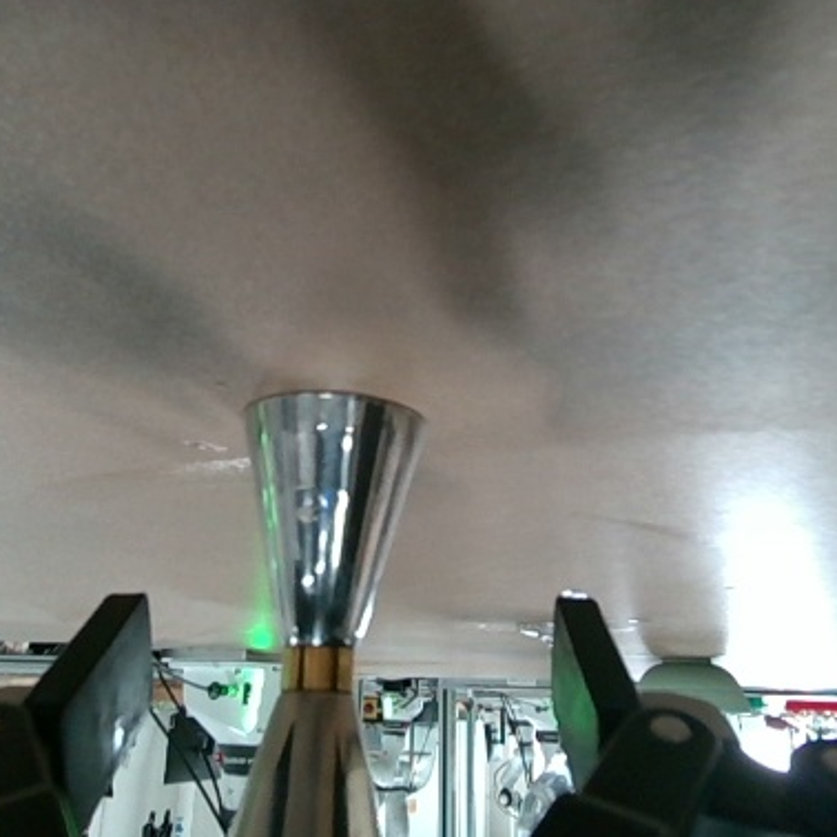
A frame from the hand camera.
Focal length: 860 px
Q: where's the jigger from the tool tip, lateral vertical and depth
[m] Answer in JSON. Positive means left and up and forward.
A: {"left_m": 0.003, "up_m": 0.037, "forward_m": 0.013}
